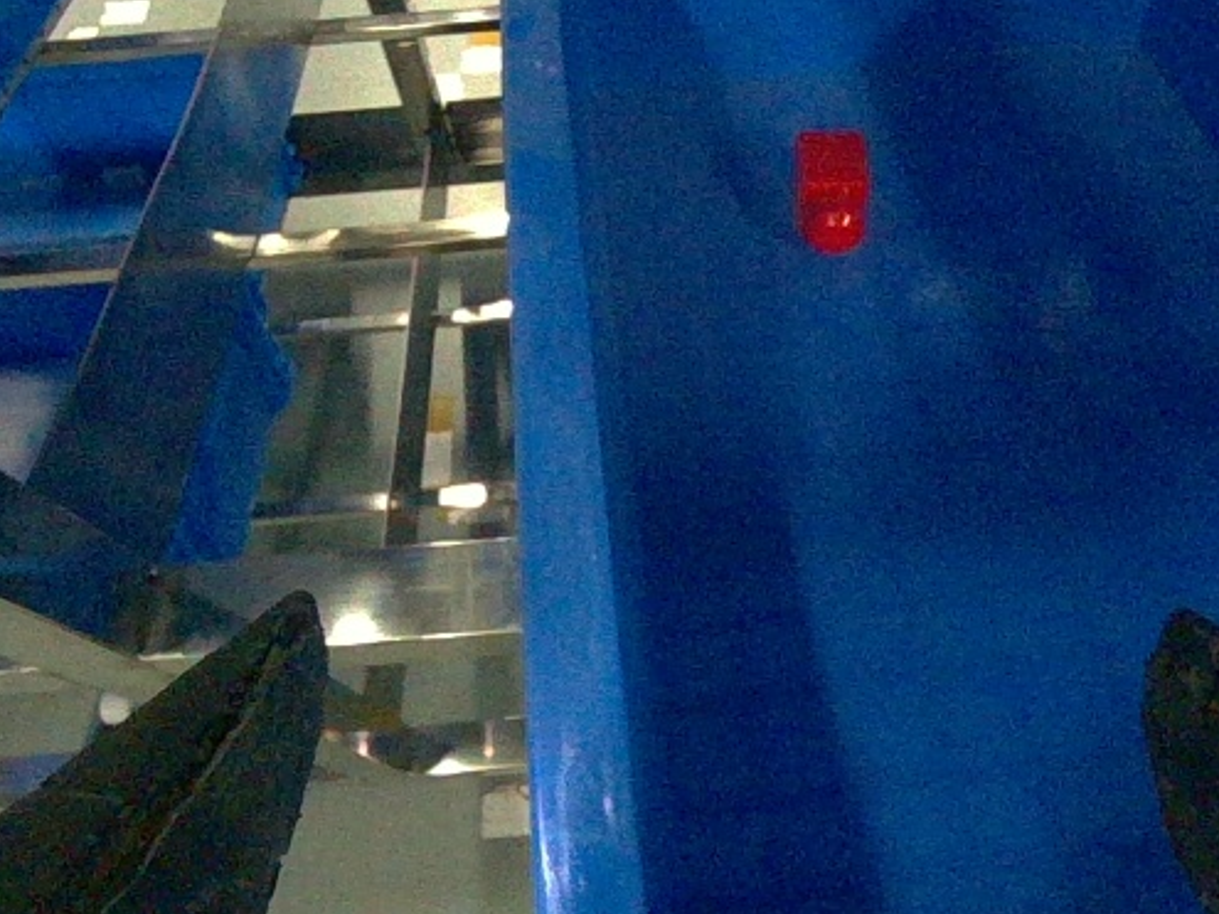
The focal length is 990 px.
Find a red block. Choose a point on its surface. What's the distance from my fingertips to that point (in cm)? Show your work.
Where the fingertips would meet: at (731, 629), depth ≈ 10.1 cm
Red block: at (831, 193), depth ≈ 45.3 cm
Ahead = object depth − fingertip depth = 45.3 − 10.1 = 35.2 cm
Right of the fingertips ≈ 7.7 cm
Down from the fingertips ≈ -12.1 cm
Distance = √(ahead² + right² + down²) = √(35.2² + 7.7² + (-12.1)²) = 38.0 cm
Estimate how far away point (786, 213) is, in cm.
48.4
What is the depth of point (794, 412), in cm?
41.3
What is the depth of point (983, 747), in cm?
32.8
